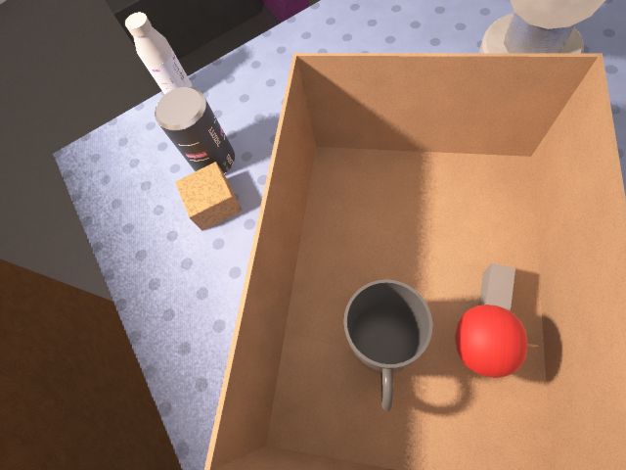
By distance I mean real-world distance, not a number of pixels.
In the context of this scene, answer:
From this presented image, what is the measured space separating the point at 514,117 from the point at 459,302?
0.23m

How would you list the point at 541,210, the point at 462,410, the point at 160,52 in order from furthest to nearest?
the point at 160,52 → the point at 541,210 → the point at 462,410

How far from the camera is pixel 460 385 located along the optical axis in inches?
16.95

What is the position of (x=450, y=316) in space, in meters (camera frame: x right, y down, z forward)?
(0.161, 0.095, 0.459)

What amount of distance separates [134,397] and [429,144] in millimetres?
850

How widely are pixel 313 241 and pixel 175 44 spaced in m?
1.77

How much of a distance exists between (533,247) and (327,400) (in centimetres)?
30.7

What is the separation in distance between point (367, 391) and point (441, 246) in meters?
0.20

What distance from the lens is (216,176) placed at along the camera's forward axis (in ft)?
1.73

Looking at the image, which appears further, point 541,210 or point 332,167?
point 332,167

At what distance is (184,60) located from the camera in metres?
1.95

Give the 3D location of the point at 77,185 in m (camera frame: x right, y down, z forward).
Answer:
(-0.365, -0.077, 0.609)

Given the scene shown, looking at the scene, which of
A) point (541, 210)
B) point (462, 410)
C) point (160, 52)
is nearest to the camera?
point (462, 410)

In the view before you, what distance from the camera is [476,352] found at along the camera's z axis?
362 millimetres

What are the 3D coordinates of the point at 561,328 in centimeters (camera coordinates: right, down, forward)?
(25.1, 9.4, 39.6)

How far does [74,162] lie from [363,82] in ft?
1.57

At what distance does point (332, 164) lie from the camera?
1.835ft

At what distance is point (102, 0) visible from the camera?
2.21 m

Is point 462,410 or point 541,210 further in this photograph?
point 541,210

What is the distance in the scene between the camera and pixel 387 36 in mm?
641

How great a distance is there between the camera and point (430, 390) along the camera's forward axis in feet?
1.42

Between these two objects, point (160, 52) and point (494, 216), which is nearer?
point (494, 216)

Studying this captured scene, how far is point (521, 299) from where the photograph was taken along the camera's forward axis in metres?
0.46
